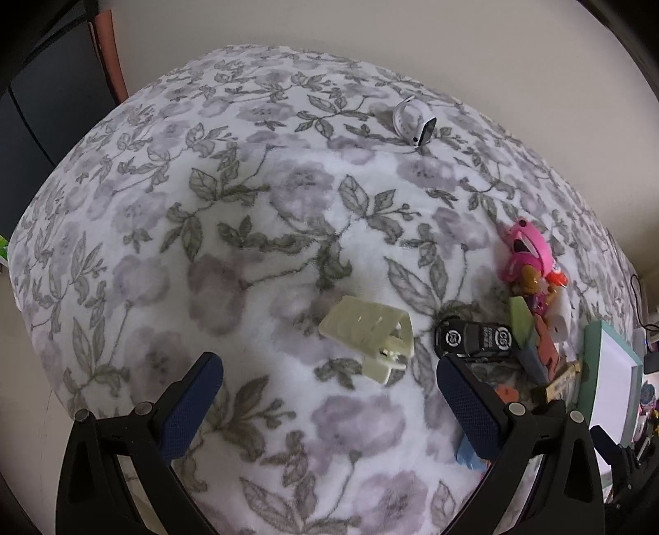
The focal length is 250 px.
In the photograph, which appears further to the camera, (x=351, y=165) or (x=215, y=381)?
(x=351, y=165)

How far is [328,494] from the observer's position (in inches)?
5.15

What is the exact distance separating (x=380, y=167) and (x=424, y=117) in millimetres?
84

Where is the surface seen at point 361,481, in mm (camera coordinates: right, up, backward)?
(23, -139, -136)

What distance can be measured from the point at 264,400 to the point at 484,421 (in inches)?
5.28

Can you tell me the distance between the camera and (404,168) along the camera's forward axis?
0.233 meters

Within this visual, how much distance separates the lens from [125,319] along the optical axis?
0.519 ft

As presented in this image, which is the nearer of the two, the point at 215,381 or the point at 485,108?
the point at 215,381

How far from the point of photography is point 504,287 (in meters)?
0.202

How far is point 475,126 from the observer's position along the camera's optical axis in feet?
1.004

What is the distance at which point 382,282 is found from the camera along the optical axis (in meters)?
0.191

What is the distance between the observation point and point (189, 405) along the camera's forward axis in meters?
0.073

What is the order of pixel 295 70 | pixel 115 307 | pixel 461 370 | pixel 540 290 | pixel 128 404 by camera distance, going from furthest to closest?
pixel 295 70, pixel 540 290, pixel 115 307, pixel 128 404, pixel 461 370

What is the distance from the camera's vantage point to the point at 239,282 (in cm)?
18.0

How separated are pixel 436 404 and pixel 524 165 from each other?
39.3 centimetres

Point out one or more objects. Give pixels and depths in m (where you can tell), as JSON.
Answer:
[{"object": "black toy car", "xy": [473, 338], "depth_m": 0.159}, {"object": "white smartwatch", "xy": [413, 121]}, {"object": "pale cream hair clip", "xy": [368, 329], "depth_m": 0.133}, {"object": "floral blanket", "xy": [247, 206], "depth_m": 0.204}]

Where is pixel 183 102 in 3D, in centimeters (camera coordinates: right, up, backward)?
(-22.5, 28.1, -27.0)

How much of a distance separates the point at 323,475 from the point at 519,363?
0.634 ft
